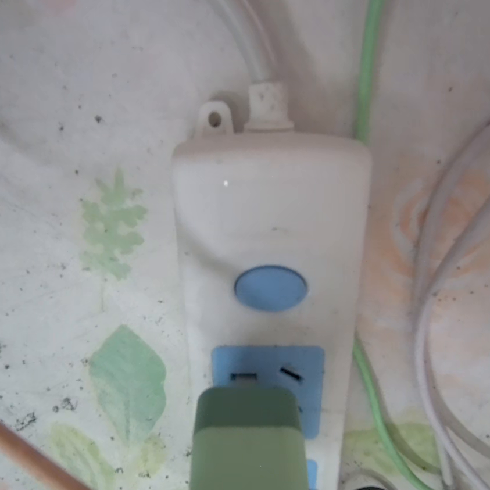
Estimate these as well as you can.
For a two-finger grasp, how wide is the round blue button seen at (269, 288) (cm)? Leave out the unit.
1.3
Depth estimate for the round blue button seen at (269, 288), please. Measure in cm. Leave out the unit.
10.7
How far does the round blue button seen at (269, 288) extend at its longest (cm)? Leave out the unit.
2.0
